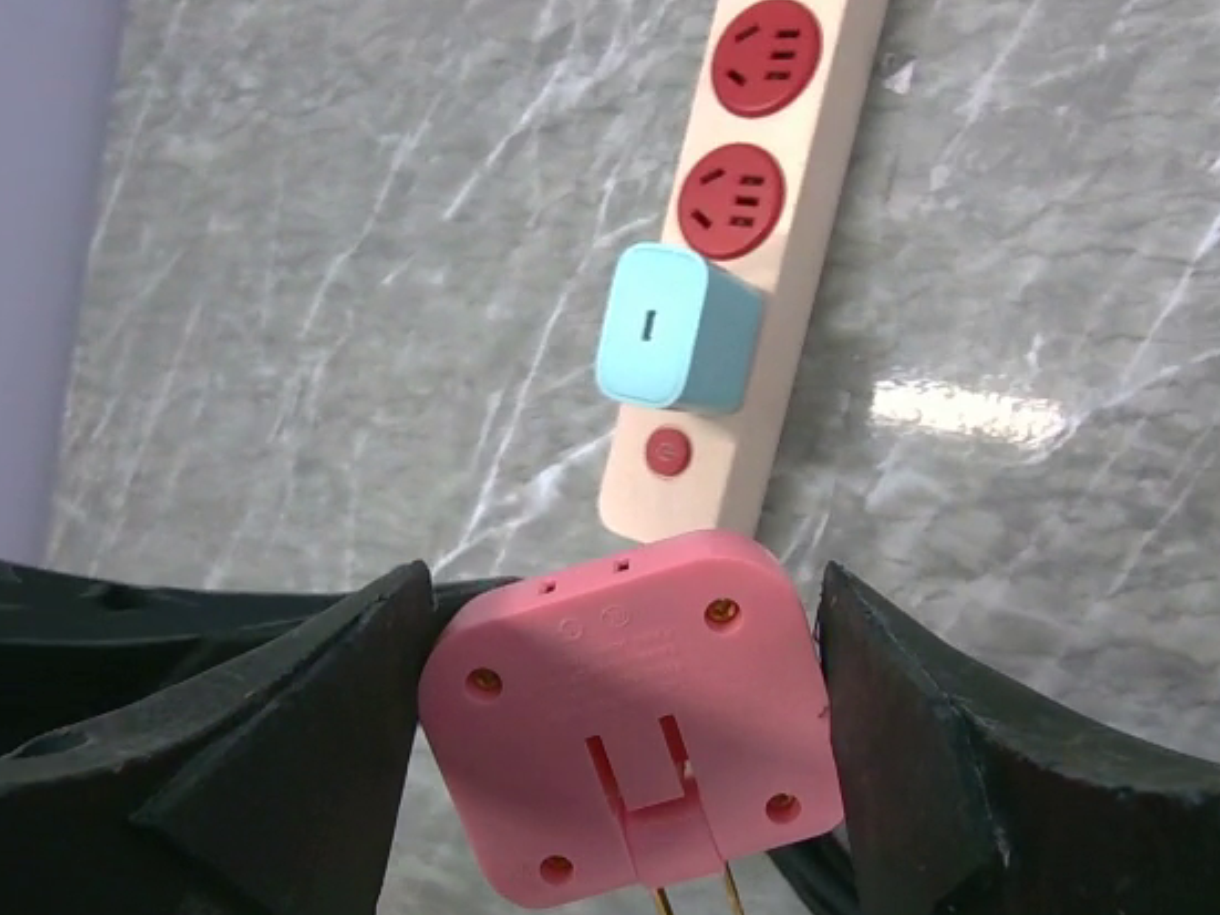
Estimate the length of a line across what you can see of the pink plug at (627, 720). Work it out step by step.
Real span ~ 5.6 cm
Edge pixels: (581, 563), (675, 880)
Apparent span = sqrt((675 - 581)**2 + (880 - 563)**2) = 331 px
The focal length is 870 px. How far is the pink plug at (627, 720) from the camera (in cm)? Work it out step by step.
Depth = focal length * real span / apparent span = 870 * 5.6 / 331 = 14.7 cm
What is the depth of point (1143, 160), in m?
0.237
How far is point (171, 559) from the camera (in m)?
0.474
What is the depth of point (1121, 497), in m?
0.236
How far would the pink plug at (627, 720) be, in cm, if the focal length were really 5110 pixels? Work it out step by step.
Depth = focal length * real span / apparent span = 5110 * 5.6 / 331 = 86.5 cm
